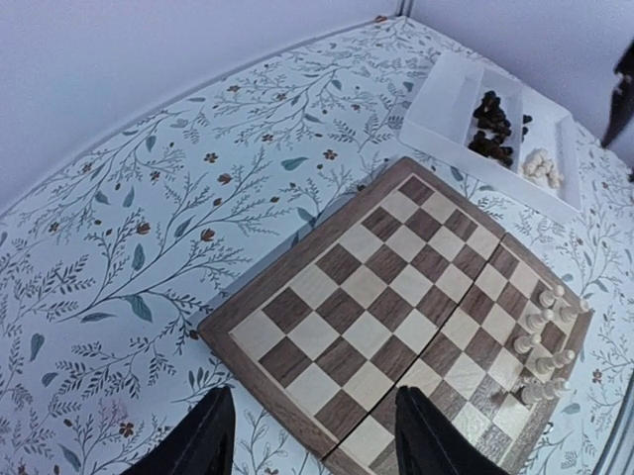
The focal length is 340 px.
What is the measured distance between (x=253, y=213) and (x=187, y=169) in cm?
10.4

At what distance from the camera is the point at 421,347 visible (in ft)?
0.838

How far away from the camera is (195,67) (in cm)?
45.2

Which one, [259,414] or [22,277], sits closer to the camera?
[259,414]

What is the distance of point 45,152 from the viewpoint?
1.140 ft

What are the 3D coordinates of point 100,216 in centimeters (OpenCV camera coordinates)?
(-24.2, -1.9, 33.2)

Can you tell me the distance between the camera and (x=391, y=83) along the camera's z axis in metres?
0.493

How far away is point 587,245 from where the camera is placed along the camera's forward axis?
13.92 inches

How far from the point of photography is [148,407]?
0.776ft

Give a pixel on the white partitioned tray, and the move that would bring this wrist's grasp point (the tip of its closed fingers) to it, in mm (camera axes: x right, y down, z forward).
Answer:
(444,99), offset (205, -262, 384)

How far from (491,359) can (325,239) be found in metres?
0.185

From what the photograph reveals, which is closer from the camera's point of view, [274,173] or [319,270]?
[319,270]

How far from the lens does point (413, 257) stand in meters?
0.300

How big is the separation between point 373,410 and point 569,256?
12.46 inches

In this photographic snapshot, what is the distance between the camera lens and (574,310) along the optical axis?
0.266 metres

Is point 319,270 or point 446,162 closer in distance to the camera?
point 319,270

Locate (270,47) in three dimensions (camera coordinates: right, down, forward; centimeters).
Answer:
(-7.5, -32.3, 52.8)

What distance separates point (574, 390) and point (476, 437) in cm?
14.7
